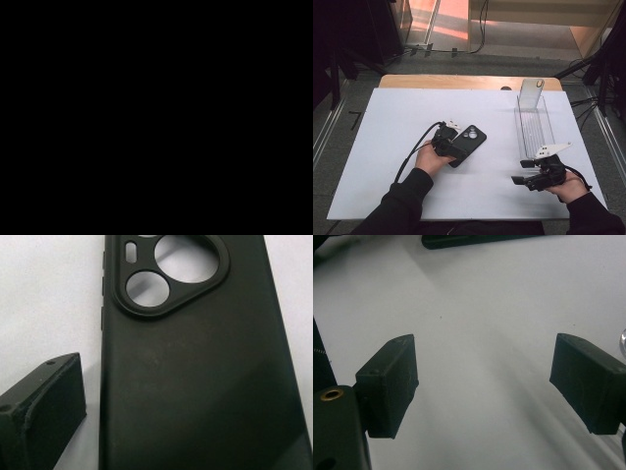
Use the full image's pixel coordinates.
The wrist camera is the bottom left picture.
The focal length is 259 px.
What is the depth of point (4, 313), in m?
0.106
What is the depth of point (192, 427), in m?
0.092
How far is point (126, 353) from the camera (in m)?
0.099
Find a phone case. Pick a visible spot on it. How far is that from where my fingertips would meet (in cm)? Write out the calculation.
Where the fingertips would meet: pixel (194, 378), depth ≈ 11.4 cm
Phone case: pixel (200, 374), depth ≈ 9.8 cm
Forward = object depth - fingertip depth = 9.8 - 11.4 = -1.6 cm
Right of the fingertips ≈ 0.1 cm
Down from the fingertips ≈ -0.3 cm
Straight-line distance = √(forward² + right² + down²) = √((-1.6)² + 0.1² + (-0.3)²) = 1.6 cm
